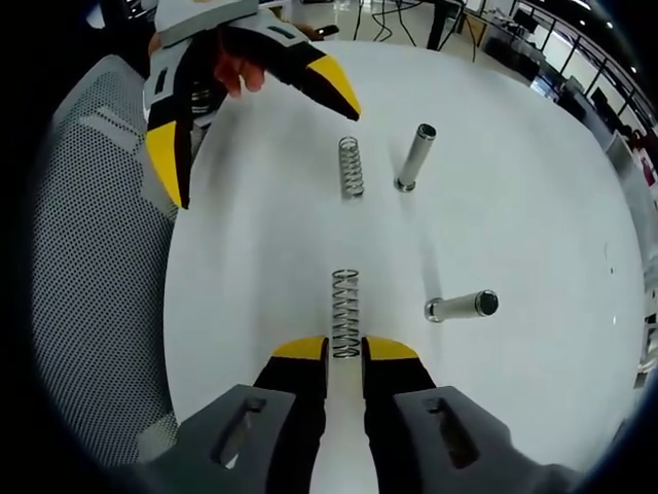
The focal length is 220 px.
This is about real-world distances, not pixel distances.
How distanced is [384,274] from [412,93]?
0.228m

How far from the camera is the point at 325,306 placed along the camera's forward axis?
12.9cm

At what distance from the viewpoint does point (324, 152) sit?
17.2cm

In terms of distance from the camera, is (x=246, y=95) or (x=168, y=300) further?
(x=246, y=95)

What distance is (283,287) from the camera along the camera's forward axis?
13.4cm

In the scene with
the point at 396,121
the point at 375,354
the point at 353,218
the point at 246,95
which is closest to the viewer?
the point at 375,354

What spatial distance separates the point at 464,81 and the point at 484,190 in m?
0.248

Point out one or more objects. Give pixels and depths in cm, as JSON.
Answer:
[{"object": "gripped spring", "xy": [345, 304], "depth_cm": 12.9}]

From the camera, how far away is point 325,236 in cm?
14.6

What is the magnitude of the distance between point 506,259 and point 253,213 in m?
0.203

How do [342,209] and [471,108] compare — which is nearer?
[342,209]

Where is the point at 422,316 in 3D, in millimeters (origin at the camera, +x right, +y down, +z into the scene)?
(54, 46, 126)

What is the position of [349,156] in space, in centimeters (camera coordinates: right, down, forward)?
(0.9, -7.0, 16.6)

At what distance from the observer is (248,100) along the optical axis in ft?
0.692

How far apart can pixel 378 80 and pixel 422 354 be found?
0.299 metres

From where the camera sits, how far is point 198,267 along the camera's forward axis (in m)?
0.139

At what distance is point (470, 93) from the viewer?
22.6 cm

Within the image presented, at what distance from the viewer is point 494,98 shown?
0.230 meters
